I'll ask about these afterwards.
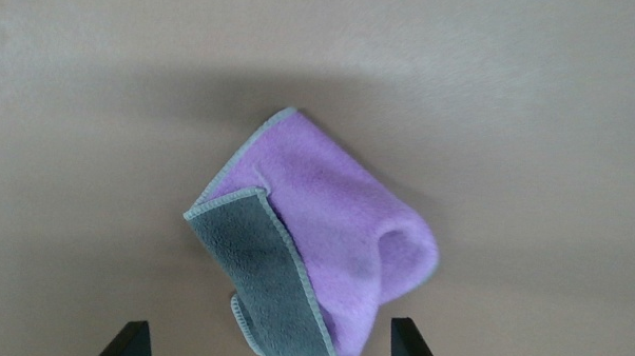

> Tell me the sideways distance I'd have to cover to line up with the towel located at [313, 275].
Right 2.0 cm
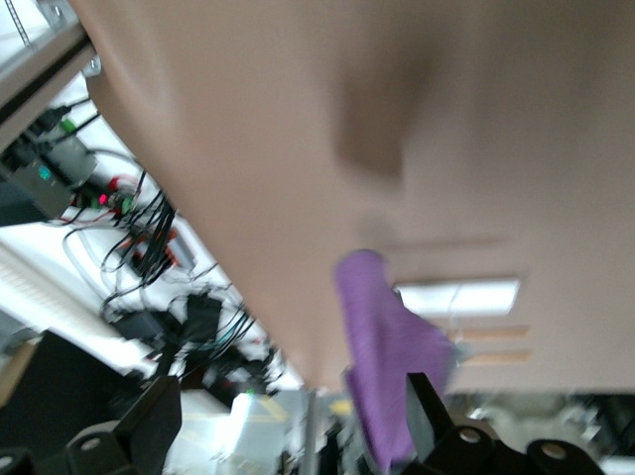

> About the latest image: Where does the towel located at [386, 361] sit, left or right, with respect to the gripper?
Right
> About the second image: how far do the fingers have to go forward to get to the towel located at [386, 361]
~13.2 cm
